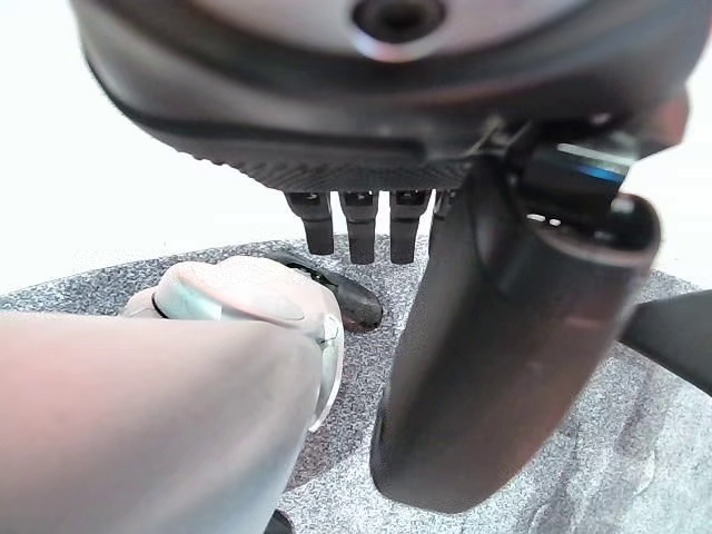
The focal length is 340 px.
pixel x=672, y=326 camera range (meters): 0.452
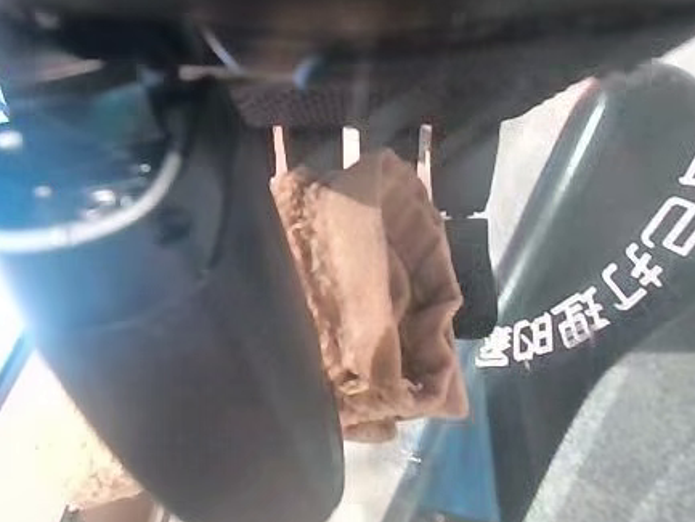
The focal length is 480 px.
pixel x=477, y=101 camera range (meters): 0.070
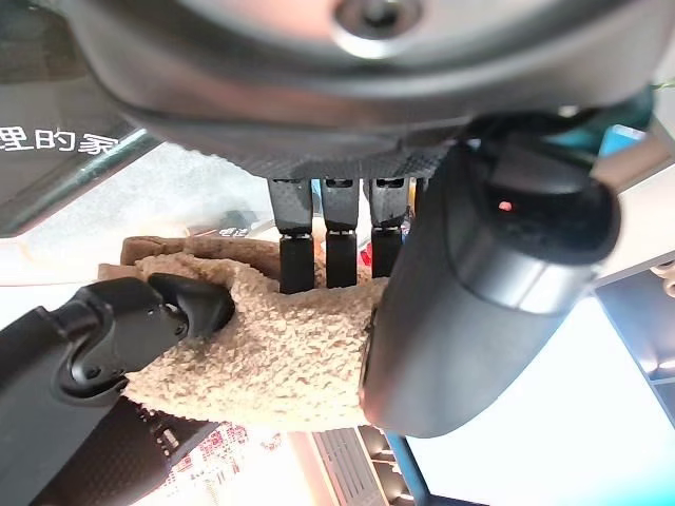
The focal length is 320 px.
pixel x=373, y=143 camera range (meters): 0.062
